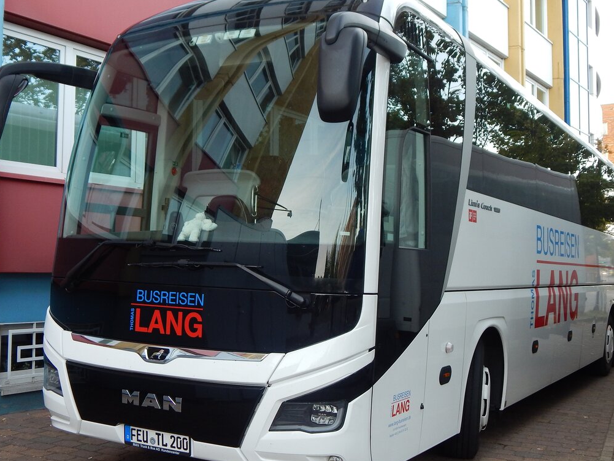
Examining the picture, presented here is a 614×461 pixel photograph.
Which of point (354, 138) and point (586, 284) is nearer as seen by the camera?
point (354, 138)

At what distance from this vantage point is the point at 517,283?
7076 mm

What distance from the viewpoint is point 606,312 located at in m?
11.2

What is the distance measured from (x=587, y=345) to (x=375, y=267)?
6706 millimetres

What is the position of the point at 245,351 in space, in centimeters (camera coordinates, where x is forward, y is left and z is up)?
(436, 35, -69)

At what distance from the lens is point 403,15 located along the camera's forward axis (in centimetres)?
500

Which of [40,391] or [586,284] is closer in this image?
[40,391]

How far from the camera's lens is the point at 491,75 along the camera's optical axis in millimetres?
6814

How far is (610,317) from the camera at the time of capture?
38.4 feet

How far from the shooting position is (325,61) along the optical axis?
3.86 m

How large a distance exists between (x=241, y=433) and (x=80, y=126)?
8.34ft

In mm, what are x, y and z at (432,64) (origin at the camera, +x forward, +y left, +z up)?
(5438, -896, 1180)

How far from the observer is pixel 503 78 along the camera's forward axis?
7239mm

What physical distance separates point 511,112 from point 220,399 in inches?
170

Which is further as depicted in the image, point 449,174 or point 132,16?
point 132,16

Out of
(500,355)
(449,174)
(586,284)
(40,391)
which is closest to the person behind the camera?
(449,174)

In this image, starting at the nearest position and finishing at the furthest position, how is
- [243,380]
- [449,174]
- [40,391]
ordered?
[243,380] < [449,174] < [40,391]

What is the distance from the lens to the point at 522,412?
346 inches

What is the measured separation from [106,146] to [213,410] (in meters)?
1.99

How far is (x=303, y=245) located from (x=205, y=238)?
61 centimetres

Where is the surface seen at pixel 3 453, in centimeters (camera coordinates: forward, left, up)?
(609, 242, -178)

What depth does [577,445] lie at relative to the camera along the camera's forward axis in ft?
23.2

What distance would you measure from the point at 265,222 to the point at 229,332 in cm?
67
